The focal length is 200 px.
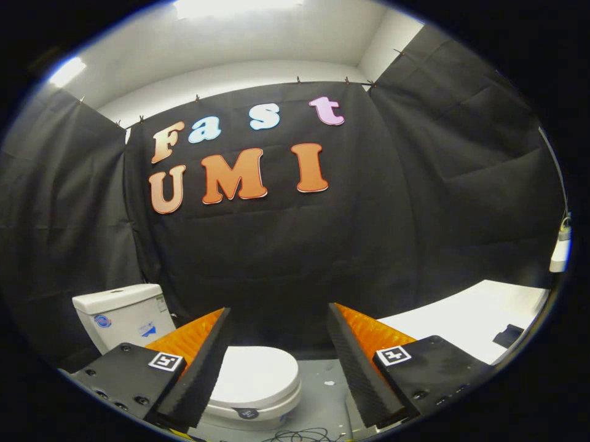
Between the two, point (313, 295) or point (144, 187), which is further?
point (144, 187)

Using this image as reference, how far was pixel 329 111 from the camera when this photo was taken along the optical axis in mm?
1193

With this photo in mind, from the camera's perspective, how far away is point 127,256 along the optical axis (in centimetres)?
104.7

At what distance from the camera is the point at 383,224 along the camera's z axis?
42.53 inches

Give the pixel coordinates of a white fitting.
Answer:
(560,252)

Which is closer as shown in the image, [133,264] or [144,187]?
[133,264]

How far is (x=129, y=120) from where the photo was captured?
50.31 inches

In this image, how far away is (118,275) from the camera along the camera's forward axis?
93.4 cm

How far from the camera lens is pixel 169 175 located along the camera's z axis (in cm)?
121.0

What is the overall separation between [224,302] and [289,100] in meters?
1.648

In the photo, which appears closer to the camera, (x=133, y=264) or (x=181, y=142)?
(x=133, y=264)

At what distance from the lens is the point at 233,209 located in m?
1.147

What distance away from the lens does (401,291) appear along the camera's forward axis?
3.347 feet

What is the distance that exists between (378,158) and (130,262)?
1.857 metres

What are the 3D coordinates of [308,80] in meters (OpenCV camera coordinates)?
(0.145, -1.309, 1.246)

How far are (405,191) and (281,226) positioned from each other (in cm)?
78.8

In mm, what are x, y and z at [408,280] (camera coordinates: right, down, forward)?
(689, 398, 1022)

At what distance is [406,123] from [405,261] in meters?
1.014
